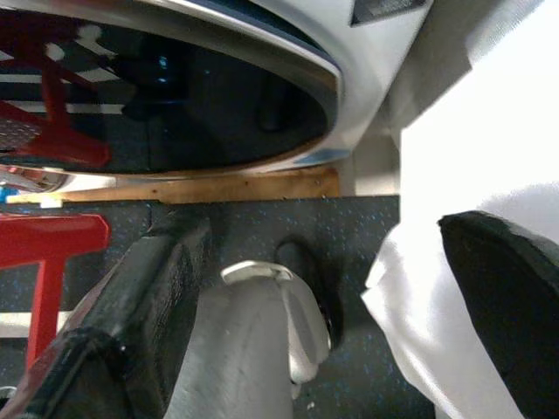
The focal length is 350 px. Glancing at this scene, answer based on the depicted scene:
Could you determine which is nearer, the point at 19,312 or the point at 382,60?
the point at 382,60

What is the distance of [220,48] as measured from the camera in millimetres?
187

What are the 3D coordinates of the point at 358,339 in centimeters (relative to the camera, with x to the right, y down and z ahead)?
(13.8, 23.3, 61.7)

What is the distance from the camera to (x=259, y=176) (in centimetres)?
69.7

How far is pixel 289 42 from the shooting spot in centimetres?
19.3

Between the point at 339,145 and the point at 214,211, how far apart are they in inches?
10.95

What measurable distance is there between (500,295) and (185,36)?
0.562ft

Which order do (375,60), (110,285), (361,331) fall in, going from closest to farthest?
(110,285) → (375,60) → (361,331)

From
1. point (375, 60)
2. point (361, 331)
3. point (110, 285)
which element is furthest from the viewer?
point (361, 331)

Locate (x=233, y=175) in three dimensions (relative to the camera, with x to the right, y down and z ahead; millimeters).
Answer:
(-88, -59, 677)

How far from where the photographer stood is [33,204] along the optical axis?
0.69 metres

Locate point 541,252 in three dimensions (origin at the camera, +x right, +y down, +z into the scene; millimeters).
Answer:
(51, 9, 69)

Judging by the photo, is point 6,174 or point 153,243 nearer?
point 153,243

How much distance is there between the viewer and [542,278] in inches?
2.56

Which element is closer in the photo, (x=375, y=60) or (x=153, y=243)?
(x=153, y=243)

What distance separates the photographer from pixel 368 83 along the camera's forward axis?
32.4 centimetres

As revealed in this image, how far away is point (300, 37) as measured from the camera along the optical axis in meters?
0.22

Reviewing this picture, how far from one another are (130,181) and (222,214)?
21.9cm

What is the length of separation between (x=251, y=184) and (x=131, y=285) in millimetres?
640

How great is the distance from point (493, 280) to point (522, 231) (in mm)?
13

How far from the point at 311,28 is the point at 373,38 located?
0.175 ft

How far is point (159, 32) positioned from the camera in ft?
0.57

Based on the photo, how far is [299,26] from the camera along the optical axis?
0.21m
